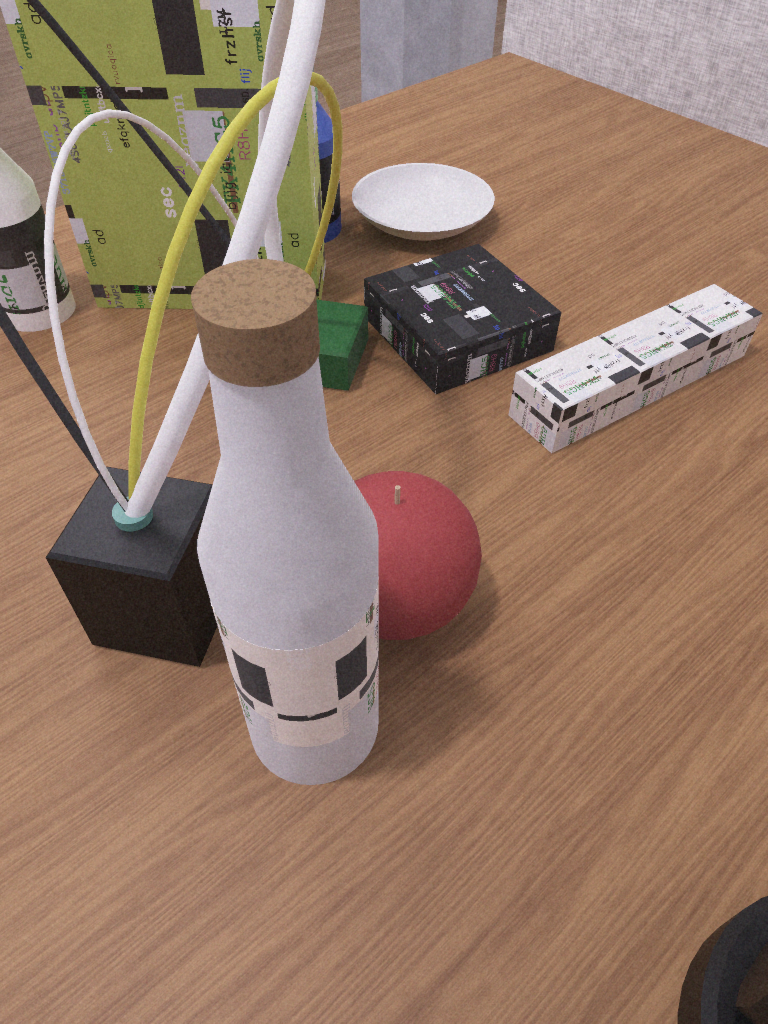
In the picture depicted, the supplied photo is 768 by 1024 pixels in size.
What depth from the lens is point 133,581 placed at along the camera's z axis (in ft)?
1.077

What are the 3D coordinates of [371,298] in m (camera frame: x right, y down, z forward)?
(-0.009, -0.153, 0.547)

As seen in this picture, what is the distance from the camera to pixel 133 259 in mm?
546

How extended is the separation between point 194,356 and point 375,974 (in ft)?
0.797

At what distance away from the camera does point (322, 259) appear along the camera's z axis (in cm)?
58.9

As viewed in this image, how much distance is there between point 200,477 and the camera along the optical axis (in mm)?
463

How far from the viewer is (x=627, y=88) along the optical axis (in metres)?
0.845

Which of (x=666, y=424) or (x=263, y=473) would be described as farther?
(x=666, y=424)

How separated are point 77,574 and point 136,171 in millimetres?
299

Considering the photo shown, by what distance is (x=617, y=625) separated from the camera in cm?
39.5

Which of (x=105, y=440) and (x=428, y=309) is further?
(x=428, y=309)

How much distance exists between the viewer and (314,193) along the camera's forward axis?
52.4cm

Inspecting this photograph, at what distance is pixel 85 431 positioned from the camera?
0.304 meters

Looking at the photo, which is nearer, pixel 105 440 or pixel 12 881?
pixel 12 881

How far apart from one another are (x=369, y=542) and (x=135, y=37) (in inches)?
14.50

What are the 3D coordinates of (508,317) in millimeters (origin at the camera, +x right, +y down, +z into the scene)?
(84, -131, 514)

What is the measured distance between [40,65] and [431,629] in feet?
1.315
